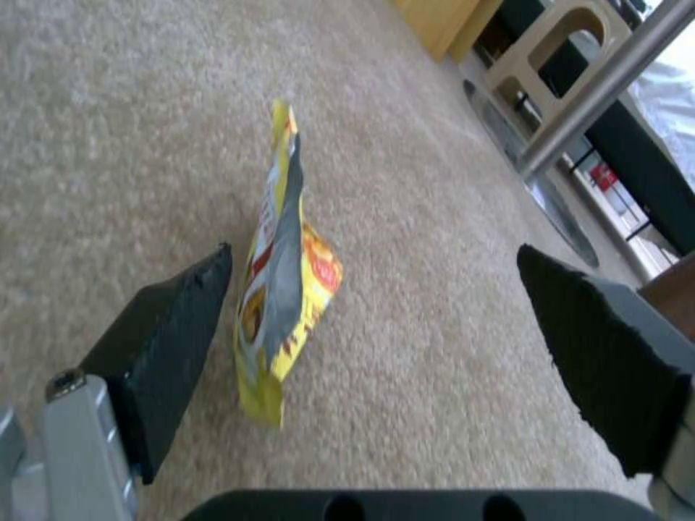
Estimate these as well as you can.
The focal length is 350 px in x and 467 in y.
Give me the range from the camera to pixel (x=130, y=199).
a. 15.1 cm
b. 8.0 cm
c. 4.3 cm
a

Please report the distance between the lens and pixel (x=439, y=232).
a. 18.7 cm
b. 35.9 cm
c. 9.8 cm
b

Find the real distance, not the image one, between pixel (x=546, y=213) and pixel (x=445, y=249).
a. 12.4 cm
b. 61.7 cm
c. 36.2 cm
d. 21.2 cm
b

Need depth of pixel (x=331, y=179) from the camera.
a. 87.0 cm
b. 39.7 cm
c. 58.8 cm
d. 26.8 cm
d

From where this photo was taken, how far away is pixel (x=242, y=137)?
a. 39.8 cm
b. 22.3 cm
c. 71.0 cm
b

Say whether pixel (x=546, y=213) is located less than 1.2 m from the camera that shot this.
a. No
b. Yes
b

